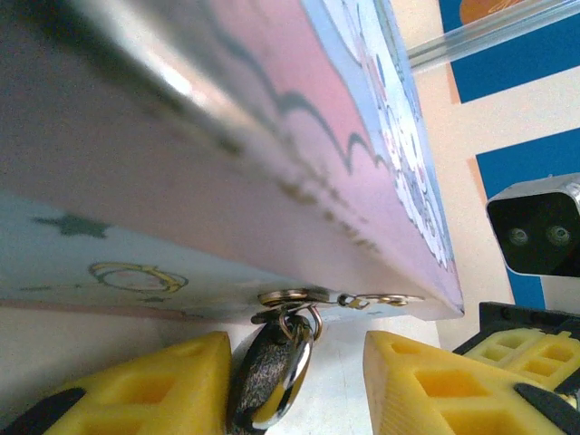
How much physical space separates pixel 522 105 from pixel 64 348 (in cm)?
77.9

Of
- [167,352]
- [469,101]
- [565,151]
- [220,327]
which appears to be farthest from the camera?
[469,101]

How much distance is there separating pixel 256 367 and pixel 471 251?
0.651 meters

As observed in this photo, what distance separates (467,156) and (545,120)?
0.454 feet

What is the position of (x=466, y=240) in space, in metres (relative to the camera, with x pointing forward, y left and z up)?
(0.645, -0.319, -0.046)

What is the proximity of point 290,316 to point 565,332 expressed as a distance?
0.132 m

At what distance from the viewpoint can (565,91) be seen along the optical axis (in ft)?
2.041

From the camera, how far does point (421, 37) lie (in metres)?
0.705

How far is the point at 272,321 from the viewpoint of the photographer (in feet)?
0.284

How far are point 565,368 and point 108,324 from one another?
0.149 meters

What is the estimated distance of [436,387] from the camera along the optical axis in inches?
2.60

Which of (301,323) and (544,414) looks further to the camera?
(301,323)

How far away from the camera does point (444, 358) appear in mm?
71

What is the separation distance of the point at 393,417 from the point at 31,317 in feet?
0.242

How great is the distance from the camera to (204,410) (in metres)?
0.063

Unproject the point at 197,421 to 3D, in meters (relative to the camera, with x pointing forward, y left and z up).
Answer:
(0.058, 0.015, -0.034)

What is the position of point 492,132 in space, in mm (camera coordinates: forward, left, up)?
(663, -378, 155)

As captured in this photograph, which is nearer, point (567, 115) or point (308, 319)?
point (308, 319)

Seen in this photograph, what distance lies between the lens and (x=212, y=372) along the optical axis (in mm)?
69

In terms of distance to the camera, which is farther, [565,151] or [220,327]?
[565,151]

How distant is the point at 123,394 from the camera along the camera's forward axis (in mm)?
63

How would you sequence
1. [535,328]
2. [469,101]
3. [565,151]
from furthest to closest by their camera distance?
1. [469,101]
2. [565,151]
3. [535,328]

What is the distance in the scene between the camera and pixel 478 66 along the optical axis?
697mm
